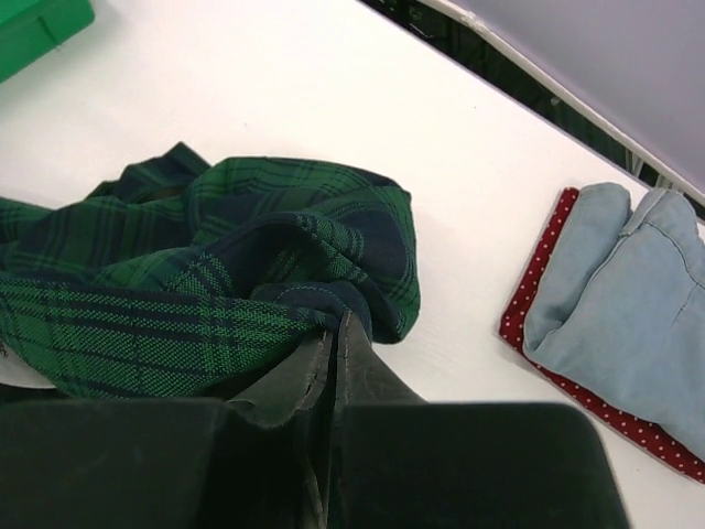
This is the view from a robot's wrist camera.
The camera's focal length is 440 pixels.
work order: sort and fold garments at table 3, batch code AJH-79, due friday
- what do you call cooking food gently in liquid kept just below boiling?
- simmering
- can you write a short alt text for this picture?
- a gripper holds a green and navy plaid garment above a white table, with folded fabric off to the right.
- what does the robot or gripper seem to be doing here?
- it seems to be picking up or folding clothes on a table.
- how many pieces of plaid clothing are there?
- just one
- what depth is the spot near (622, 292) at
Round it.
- 38 centimetres
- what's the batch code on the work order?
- AJH-79
